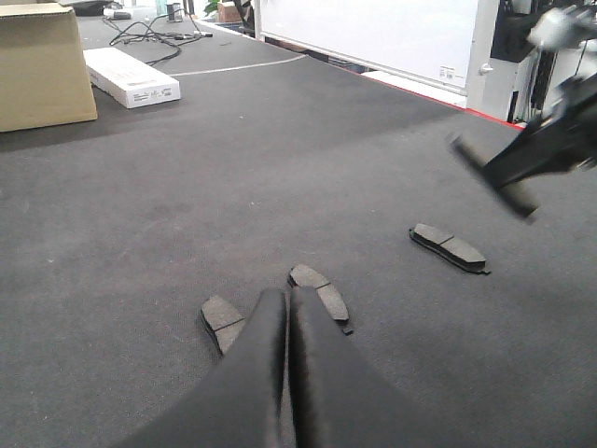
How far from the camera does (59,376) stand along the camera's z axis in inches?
16.64

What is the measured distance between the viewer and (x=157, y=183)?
0.766 metres

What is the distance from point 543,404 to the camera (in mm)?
394

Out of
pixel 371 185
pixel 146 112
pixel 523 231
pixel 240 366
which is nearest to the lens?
pixel 240 366

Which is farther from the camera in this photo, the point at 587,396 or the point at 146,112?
the point at 146,112

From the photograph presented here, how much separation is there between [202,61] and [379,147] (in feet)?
3.073

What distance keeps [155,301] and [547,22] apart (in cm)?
45.1

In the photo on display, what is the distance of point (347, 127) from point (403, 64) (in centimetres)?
41.2

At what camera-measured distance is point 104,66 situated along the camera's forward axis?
4.301 ft

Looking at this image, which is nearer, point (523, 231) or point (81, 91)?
point (523, 231)

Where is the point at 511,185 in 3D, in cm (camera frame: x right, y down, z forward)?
(18.7, -1.5, 38.5)

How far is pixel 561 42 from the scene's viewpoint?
35.1cm

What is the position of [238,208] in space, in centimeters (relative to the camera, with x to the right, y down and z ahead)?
(-7.2, 0.7, 68.6)

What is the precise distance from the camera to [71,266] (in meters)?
0.569

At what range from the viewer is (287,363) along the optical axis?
10.4cm

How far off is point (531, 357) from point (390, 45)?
105.9 cm

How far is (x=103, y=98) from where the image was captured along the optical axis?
1.204 m

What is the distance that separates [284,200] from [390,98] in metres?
0.602

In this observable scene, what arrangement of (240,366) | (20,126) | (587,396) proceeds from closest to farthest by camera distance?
(240,366)
(587,396)
(20,126)

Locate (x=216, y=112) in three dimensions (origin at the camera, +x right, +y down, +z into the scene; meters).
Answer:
(-0.167, -0.218, 1.101)

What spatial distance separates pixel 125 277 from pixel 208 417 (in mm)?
512

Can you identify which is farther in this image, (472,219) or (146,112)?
(146,112)

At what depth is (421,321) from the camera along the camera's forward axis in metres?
0.477
